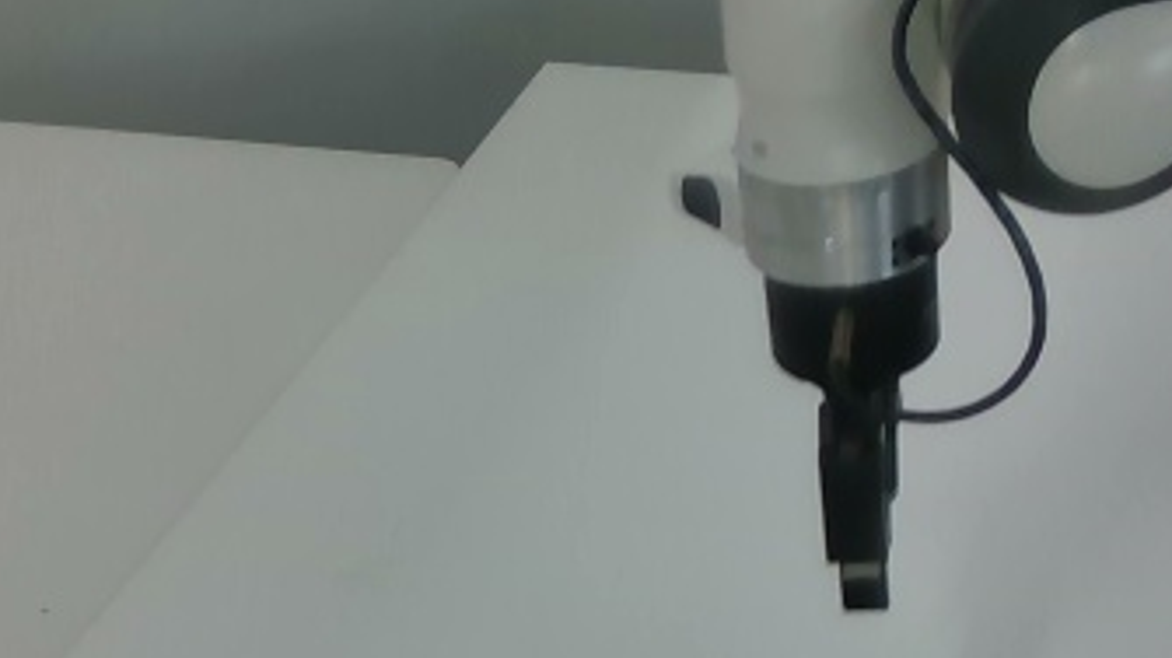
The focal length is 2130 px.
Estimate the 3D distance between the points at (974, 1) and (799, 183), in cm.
10.9
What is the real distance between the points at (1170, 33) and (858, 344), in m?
0.210
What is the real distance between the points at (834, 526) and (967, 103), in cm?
21.8
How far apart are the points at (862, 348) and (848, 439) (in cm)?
4.0
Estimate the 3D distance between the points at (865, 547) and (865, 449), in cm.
4.8
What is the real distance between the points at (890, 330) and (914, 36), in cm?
13.1
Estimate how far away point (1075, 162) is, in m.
0.767
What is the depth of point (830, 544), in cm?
94.6
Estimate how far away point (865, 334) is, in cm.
91.9
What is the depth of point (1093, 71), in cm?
74.7
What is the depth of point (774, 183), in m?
0.882
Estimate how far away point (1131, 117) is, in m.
0.754
